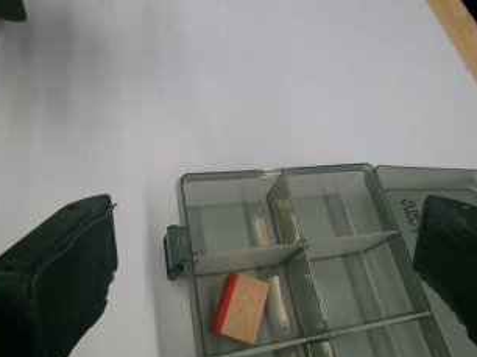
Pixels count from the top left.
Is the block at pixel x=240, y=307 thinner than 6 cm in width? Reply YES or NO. YES.
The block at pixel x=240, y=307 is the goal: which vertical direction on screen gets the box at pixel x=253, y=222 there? Down.
